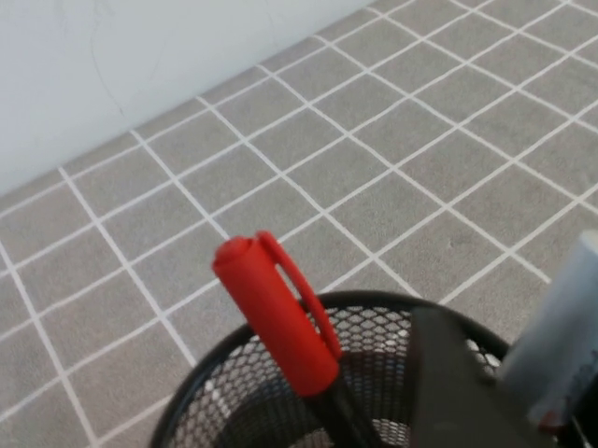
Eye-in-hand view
Which one is more in the foreground, the spot at x=570, y=213 or the spot at x=307, y=83?
The spot at x=570, y=213 is closest.
Which one is more in the foreground, the spot at x=586, y=291 or the spot at x=162, y=358?
The spot at x=586, y=291 is closest.
Which one is more in the foreground, the spot at x=374, y=69 or the spot at x=419, y=420?
The spot at x=419, y=420 is closest.
Report the depth value at the spot at x=541, y=32. [mm] Roughly is fine.
Estimated at 375 mm.
Measure the spot at x=162, y=358 to the spot at x=307, y=83, straight line. [mm] Roughly is fine.
About 209 mm.
Straight-line distance, the spot at x=586, y=291 to the spot at x=541, y=32? [mm] Roughly is fine.
Roughly 335 mm.
